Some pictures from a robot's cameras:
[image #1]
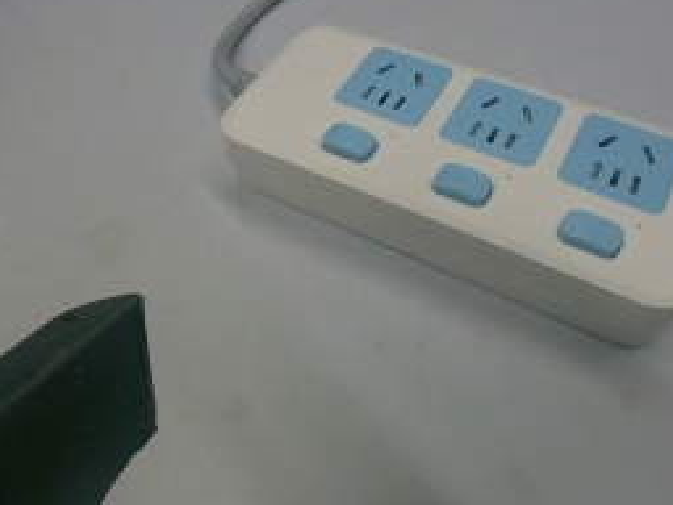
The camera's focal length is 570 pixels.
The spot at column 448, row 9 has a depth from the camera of 28.1 cm.
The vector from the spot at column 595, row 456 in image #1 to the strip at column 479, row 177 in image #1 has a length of 9.1 cm.
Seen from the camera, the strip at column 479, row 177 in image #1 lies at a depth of 18.0 cm.
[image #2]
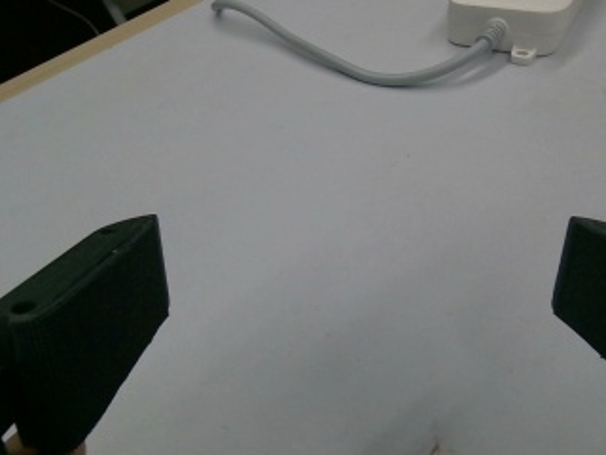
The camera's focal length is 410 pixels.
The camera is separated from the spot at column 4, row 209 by 26.1 cm.
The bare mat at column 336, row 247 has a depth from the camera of 19.0 cm.
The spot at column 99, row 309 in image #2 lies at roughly 7.2 cm from the camera.
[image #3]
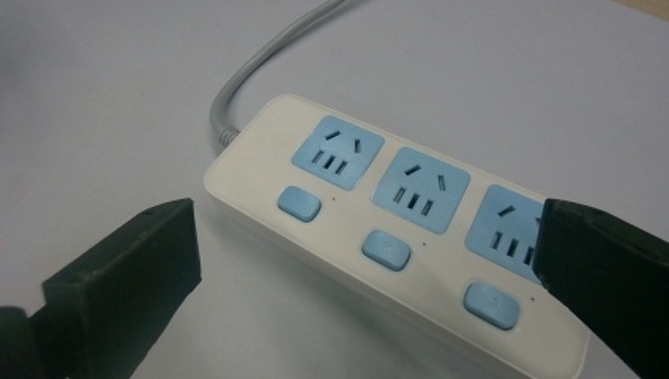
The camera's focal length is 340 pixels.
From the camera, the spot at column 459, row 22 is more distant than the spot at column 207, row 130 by 3.9 cm.
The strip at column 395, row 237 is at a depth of 13.6 cm.
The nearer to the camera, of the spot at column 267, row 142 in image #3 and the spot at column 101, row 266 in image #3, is the spot at column 101, row 266 in image #3.
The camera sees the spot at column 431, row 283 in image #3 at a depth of 12.8 cm.
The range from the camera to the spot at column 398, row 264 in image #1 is 20.1 cm.
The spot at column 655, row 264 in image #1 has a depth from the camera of 15.9 cm.
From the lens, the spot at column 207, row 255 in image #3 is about 17.0 cm away.
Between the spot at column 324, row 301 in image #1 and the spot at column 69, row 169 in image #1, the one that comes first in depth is the spot at column 324, row 301 in image #1.
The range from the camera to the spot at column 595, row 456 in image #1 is 15.8 cm.
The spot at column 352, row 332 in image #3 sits 14.8 cm from the camera.
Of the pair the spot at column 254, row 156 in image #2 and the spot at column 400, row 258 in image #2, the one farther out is the spot at column 254, row 156 in image #2.
